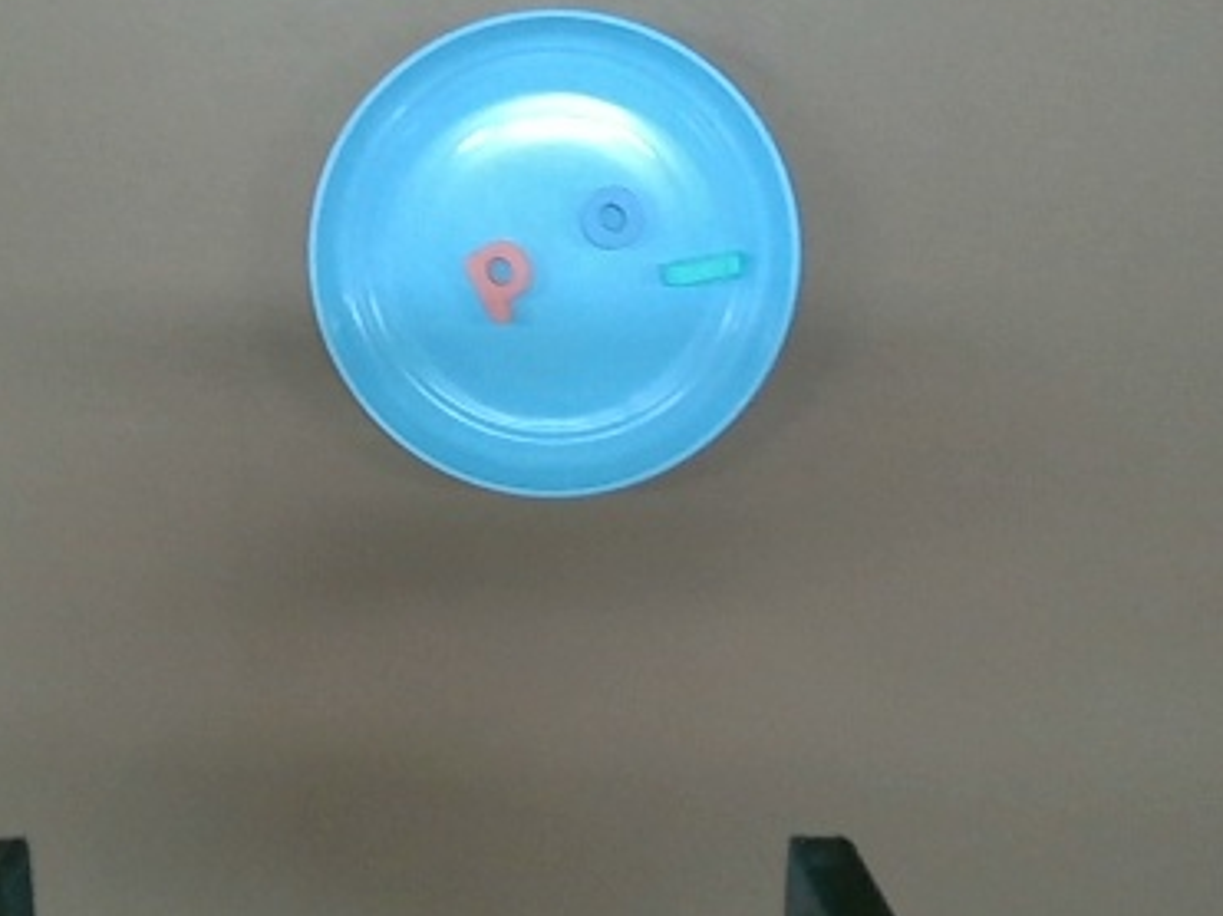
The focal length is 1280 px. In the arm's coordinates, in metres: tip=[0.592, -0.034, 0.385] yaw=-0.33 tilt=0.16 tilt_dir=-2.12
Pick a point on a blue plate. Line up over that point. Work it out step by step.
Blue plate: at (552, 406)
Going straight down, the gripper lands at: (501, 310)
Gap right in the picture ≈ 0.021 m
Gap up in the picture ≈ -0.042 m
Picture right, in the arm's axes = (cos(yaw), sin(yaw)) = (cos(-0.33), sin(-0.33)) = (0.946, -0.324)
Picture up, in the arm's axes = (-sin(yaw), cos(yaw)) = (0.324, 0.946)
Move = gap right · picture right + gap up · picture up = 0.021 · (0.946, -0.324) + (-0.042) · (0.324, 0.946) = (0.006, -0.047) m
Target = tip + move = (0.592, -0.034) + (0.006, -0.047) = (0.598, -0.081) m
Length of the move = √(0.006² + (-0.047)²) = 0.047 m
Already lined up (within 0.02 m)? 0.047 ≥ 0.02, so no
